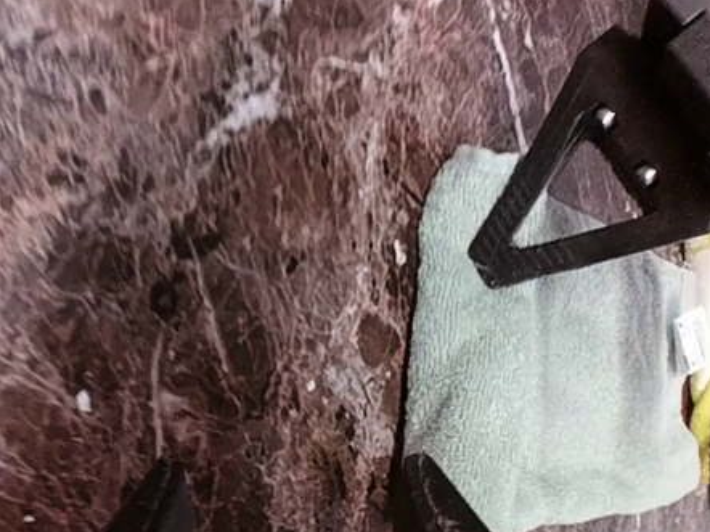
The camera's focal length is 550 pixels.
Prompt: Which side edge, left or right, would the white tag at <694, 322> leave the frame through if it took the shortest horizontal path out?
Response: right

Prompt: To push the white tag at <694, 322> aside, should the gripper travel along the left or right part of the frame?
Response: right

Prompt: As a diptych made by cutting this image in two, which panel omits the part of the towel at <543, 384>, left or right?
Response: left

